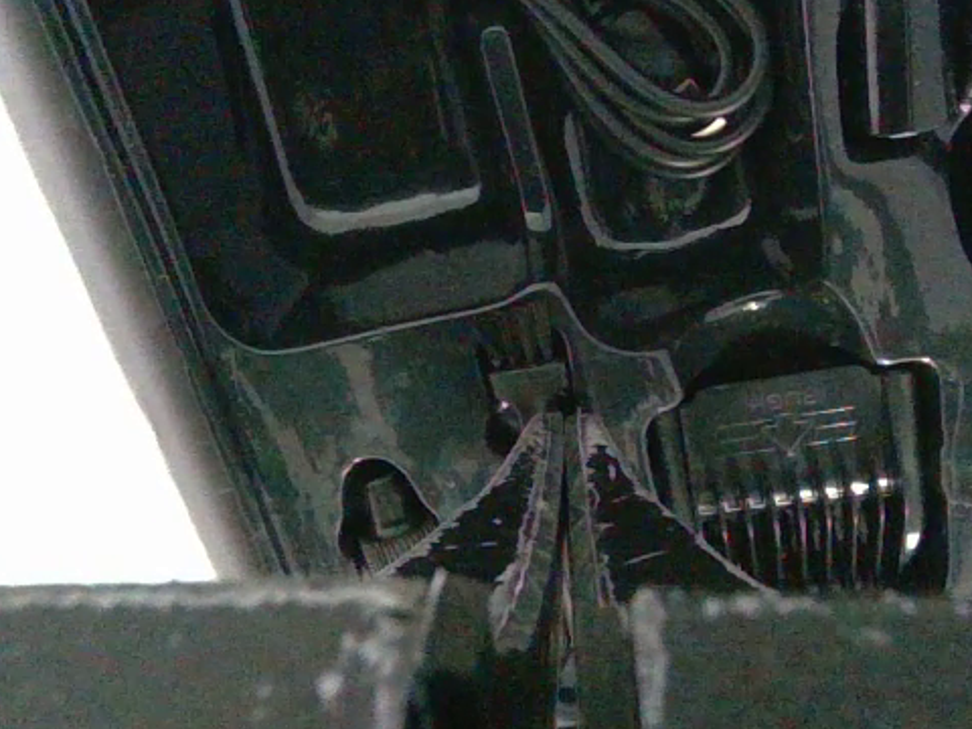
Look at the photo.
Suppose a detector swapped the horizontal pixel positions of the squarish comb attachment at pixel <806, 460> and the thin stick at pixel <513, 146>, with x growing rightward. Would the x-value it gives the squarish comb attachment at pixel <806, 460> be too large or too small? Answer: Too small.
If the aim is to nudge the thin stick at pixel <513, 146> so it ends up further from the squarish comb attachment at pixel <806, 460>, should the gripper contact the thin stick at pixel <513, 146> on its left or right side from the camera's perspective? Answer: Right.
